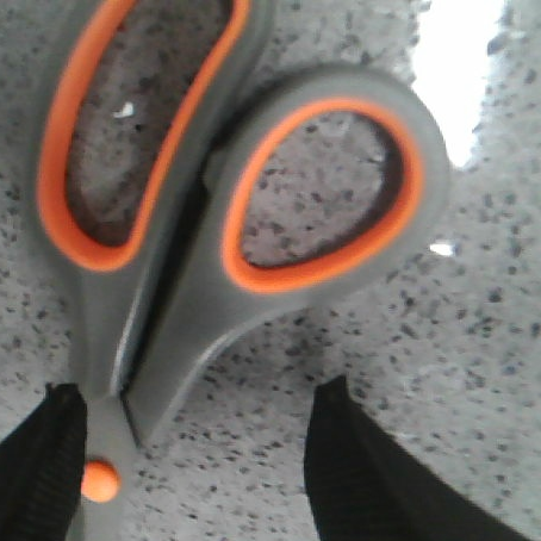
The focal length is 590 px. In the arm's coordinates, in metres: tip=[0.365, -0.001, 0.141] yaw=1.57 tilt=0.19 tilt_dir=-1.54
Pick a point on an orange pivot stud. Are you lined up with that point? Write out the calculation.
Orange pivot stud: pixel (100, 480)
Going straight down, the gripper lands at: (210, 381)
Offset right in the image ≈ -0.022 m
Offset up in the image ≈ -0.023 m
Image right, in the arm's axes = (cos(yaw), sin(yaw)) = (cos(1.57), sin(1.57)) = (0.001, 1.000)
Image up, in the arm's axes = (-sin(yaw), cos(yaw)) = (-1.000, 0.001)
Move = offset right × image right + offset up × image up = -0.022 × (0.001, 1.000) + (-0.023) × (-1.000, 0.001) = (0.023, -0.022) m
Goal = tip + move = (0.365, -0.001) + (0.023, -0.022) = (0.388, -0.023) m
Length of the move = √(0.023² + (-0.022)²) = 0.032 m
Lined up (within 0.02 m)? 0.032 ≥ 0.02, so no
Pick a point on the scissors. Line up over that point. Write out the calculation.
Scissors: pixel (175, 203)
Going straight down, the gripper lands at: (210, 381)
Offset right in the image ≈ -0.007 m
Offset up in the image ≈ 0.043 m
Image right, in the arm's axes = (cos(yaw), sin(yaw)) = (cos(1.57), sin(1.57)) = (0.001, 1.000)
Image up, in the arm's axes = (-sin(yaw), cos(yaw)) = (-1.000, 0.001)
Move = offset right × image right + offset up × image up = -0.007 × (0.001, 1.000) + 0.043 × (-1.000, 0.001) = (-0.043, -0.007) m
Goal = tip + move = (0.365, -0.001) + (-0.043, -0.007) = (0.322, -0.008) m
Length of the move = √((-0.043)² + (-0.007)²) = 0.044 m
Lined up to begin with (within 0.02 m)? 0.044 ≥ 0.02, so no
